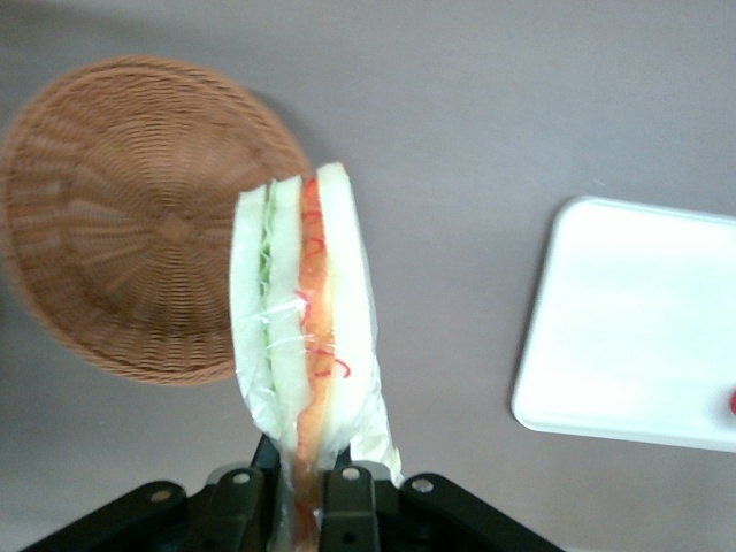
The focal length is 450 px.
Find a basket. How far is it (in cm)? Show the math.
Position in the image: (129, 160)
Opposite edges: (81, 354), (192, 65)
Size in pixels = √((192 − 81)² + (354 − 65)²) = 310 px
Real size ≈ 28.4 cm
Distance = focal length × real size ÷ size in pixels = 450 × 28.4 ÷ 310 = 41.2 cm
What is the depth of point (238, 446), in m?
0.514
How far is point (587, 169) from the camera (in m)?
0.450
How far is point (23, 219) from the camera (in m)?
0.405
